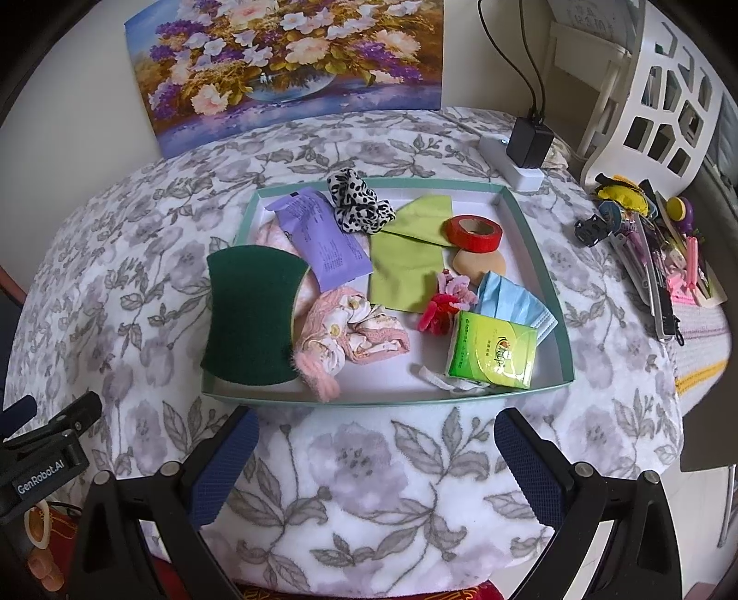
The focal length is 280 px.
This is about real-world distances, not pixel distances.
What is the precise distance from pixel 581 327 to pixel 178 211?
1.749 feet

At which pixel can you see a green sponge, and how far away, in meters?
(251, 318), 0.181 meters

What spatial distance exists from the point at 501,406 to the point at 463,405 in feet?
0.11

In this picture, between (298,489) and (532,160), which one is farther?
(532,160)

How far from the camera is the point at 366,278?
0.25 metres

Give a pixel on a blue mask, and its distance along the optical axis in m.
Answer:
(512, 300), 0.213 m

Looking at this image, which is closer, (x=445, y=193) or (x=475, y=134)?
(x=445, y=193)

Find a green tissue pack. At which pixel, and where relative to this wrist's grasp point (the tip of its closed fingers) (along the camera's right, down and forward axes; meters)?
[493,353], offset (0.081, -0.017, 0.053)

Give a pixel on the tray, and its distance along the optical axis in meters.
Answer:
(540, 258), 0.232 meters

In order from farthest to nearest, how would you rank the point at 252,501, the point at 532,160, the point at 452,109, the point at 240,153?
the point at 452,109 → the point at 240,153 → the point at 532,160 → the point at 252,501

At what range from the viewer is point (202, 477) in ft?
0.20

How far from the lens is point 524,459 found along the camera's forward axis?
80 mm

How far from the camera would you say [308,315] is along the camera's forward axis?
0.651 ft

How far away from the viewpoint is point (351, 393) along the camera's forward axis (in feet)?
0.69

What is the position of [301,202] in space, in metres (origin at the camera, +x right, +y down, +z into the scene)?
(-0.059, -0.100, 0.211)

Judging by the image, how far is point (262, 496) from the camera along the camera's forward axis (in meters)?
0.17

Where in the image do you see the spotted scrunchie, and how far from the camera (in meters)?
(358, 208), 0.205 meters

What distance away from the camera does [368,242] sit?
255 mm

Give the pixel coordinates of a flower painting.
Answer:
[295, 65]

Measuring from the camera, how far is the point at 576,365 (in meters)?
0.21

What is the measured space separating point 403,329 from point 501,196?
0.21 meters

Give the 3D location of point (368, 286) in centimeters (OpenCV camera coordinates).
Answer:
(-0.5, -3.4, 24.7)

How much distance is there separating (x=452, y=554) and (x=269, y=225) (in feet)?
1.06
